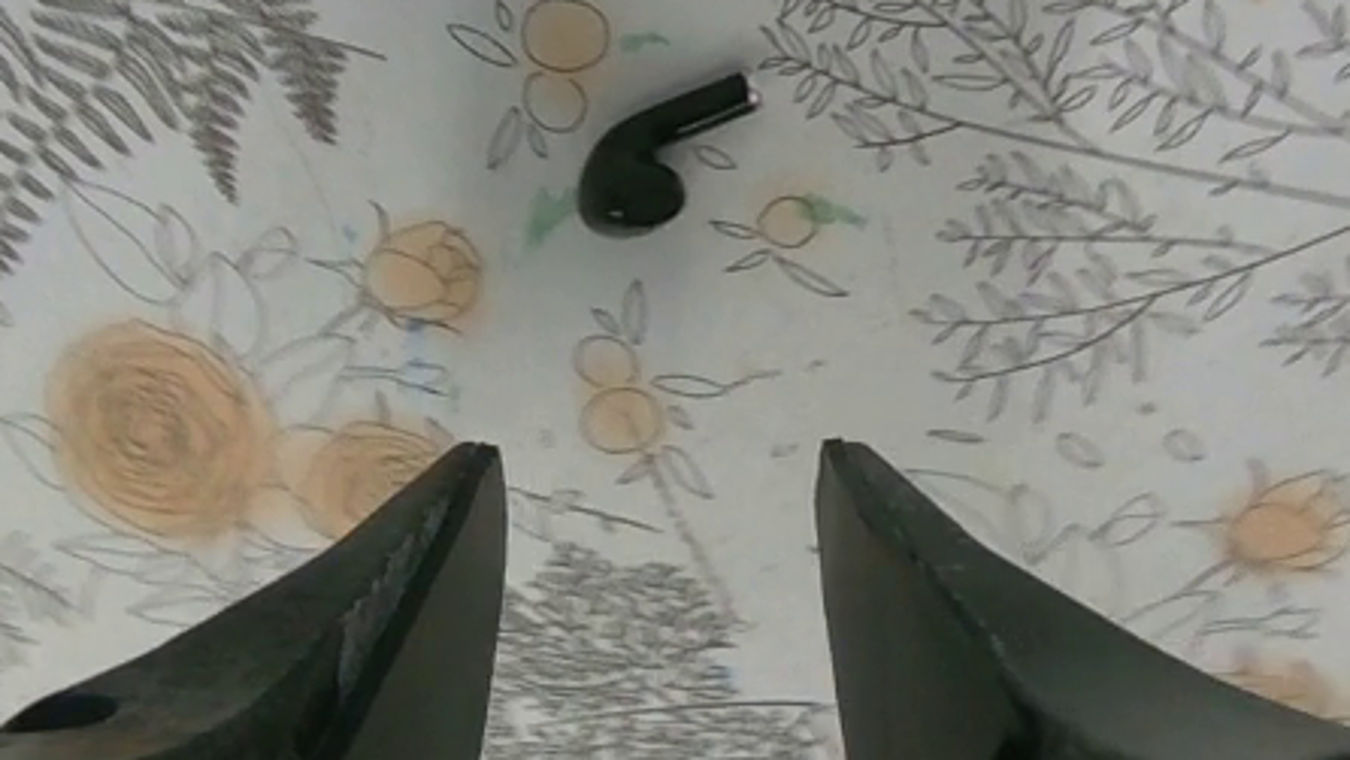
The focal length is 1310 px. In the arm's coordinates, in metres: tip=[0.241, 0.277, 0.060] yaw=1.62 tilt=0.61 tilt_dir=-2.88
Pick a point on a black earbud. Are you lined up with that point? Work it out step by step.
Black earbud: at (631, 195)
Spot straight below the gripper: (715, 331)
Error right in the image: about -0.013 m
Error up in the image: about 0.023 m
Image right, in the arm's axes = (cos(yaw), sin(yaw)) = (cos(1.62), sin(1.62)) = (-0.049, 0.999)
Image up, in the arm's axes = (-sin(yaw), cos(yaw)) = (-0.999, -0.049)
Move = error right * image right + error up * image up = -0.013 * (-0.049, 0.999) + 0.023 * (-0.999, -0.049) = (-0.022, -0.014) m
Target = tip + move = (0.241, 0.277) + (-0.022, -0.014) = (0.219, 0.263) m
Length of the move = sqrt((-0.022)^2 + (-0.014)^2) = 0.026 m
Lined up (within 0.02 m)? 0.026 >= 0.02, so no
